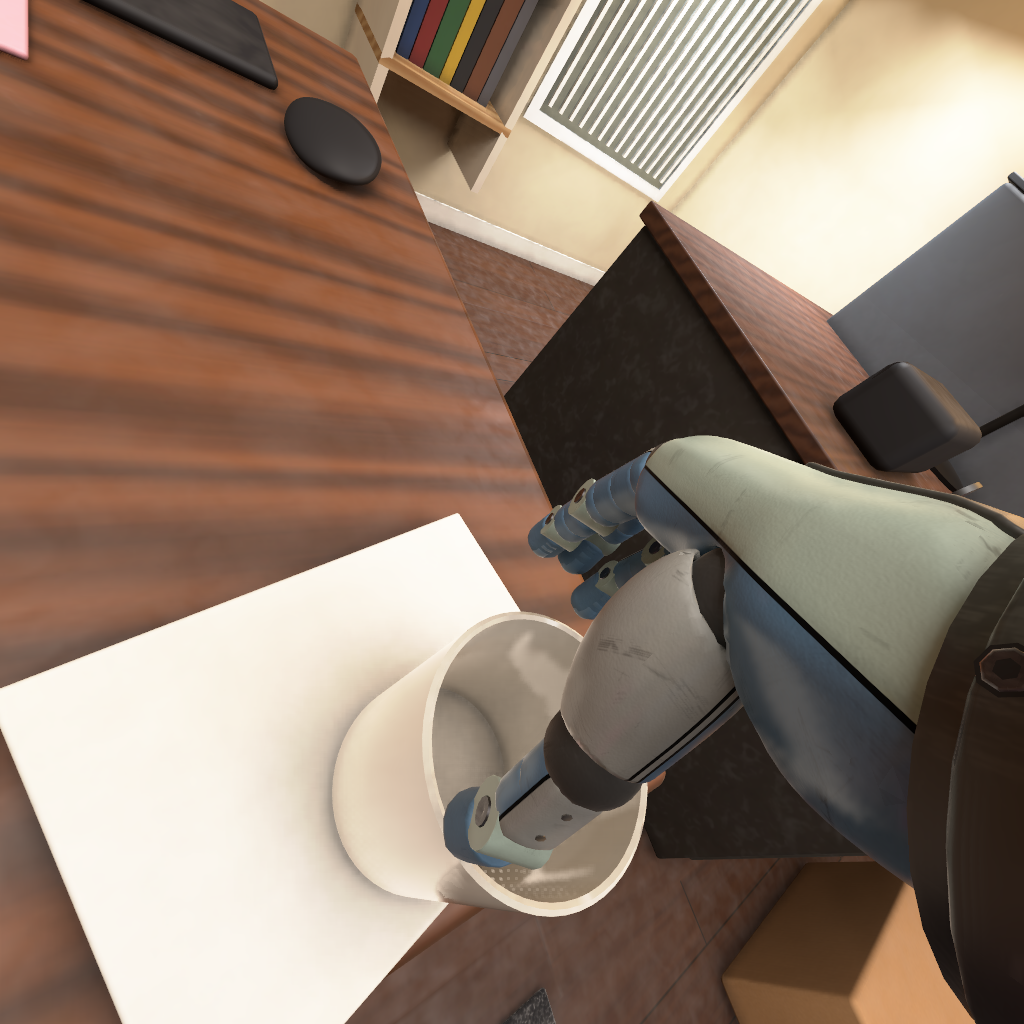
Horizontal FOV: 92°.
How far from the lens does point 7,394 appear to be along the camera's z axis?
0.23 metres

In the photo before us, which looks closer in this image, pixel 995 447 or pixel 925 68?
pixel 995 447

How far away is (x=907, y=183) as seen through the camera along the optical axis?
5.965 feet

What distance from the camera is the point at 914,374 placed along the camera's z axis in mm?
911

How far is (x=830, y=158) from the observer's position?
2.00 m

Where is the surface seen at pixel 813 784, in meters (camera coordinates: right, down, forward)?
(0.034, 0.030, 0.055)

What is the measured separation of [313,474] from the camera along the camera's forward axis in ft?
0.99

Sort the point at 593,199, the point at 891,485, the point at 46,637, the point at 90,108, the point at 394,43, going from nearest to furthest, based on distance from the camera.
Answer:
the point at 891,485 → the point at 46,637 → the point at 90,108 → the point at 394,43 → the point at 593,199

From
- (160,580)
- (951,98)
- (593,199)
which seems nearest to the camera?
(160,580)

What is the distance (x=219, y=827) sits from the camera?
0.592 ft

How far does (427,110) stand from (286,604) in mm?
2113

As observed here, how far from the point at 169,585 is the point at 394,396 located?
20.2 cm

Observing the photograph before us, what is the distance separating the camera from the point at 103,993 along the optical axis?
0.16m

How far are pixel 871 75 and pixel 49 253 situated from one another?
2.74 metres

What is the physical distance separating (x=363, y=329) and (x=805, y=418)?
81.1cm

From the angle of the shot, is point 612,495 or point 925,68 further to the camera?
point 925,68

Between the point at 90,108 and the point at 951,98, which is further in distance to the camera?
the point at 951,98

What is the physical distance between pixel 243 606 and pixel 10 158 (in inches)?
12.50

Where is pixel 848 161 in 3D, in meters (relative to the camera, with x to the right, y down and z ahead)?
(1.326, -1.381, 1.953)

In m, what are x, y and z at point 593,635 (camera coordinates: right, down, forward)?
(0.014, 0.021, 0.083)

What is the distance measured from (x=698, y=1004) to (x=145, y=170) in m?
1.60

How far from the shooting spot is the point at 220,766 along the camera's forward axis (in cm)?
18.9

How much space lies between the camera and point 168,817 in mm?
174
